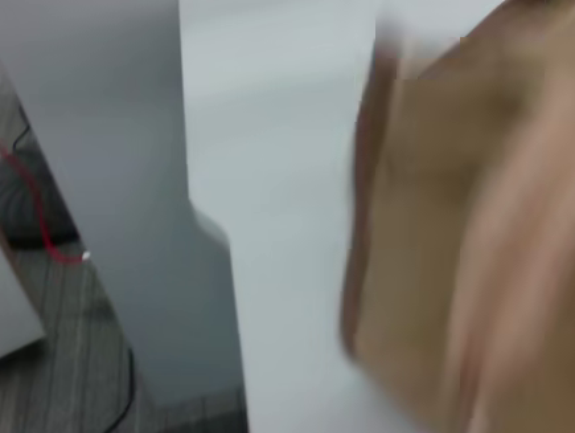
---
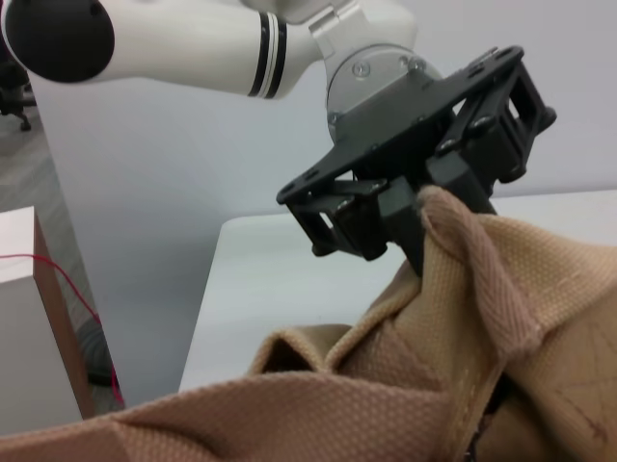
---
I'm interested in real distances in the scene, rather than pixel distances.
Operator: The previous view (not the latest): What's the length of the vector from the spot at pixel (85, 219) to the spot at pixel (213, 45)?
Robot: 0.40m
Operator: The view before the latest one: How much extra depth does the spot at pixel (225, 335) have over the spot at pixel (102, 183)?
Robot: 0.23m
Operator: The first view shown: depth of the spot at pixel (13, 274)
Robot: 1.42m
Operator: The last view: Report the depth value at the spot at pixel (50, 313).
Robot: 1.25m
